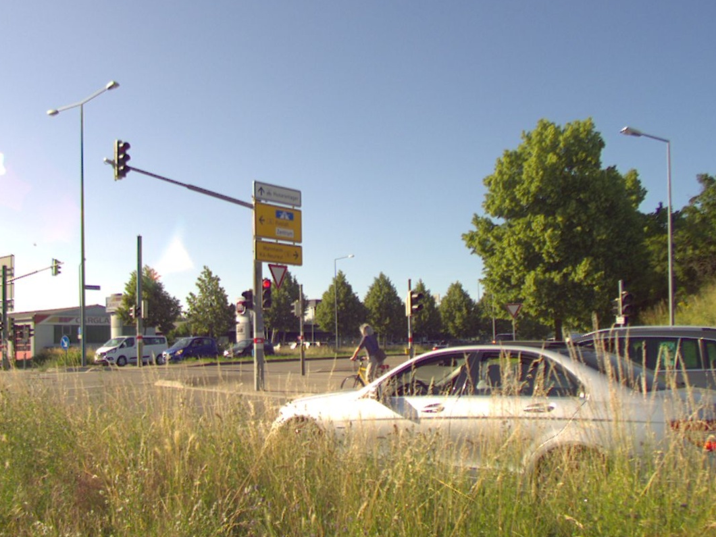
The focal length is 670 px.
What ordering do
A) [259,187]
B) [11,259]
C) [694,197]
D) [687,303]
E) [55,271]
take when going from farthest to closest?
[694,197] → [11,259] → [55,271] → [687,303] → [259,187]

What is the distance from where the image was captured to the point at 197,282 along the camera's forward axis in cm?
6536

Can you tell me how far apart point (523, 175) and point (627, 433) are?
32237 mm

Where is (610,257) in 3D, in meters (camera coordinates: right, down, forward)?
(12.18, -0.44, 35.55)

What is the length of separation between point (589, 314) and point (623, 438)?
29.9 m

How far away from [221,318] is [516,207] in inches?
1384

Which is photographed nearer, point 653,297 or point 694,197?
point 653,297

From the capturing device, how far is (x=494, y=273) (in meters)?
39.0

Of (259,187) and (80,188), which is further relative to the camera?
(80,188)

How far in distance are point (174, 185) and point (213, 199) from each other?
1.35m

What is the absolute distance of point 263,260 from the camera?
19.2 metres

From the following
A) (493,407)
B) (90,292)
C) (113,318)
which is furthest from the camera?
(113,318)

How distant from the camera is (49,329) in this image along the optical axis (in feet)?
210

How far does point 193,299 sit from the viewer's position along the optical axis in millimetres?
67048

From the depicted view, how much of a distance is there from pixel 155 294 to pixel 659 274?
39.9 metres

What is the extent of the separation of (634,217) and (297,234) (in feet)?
77.8

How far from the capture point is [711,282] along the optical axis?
3233cm

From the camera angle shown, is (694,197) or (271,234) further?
(694,197)

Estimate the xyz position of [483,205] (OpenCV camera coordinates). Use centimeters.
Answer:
(690, -342, 3992)

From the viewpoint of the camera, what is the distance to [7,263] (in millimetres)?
38456

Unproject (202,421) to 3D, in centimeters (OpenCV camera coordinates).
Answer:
(-287, 275, 1201)

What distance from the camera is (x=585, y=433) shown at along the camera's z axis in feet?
17.4

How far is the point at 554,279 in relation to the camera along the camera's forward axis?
34.7 m
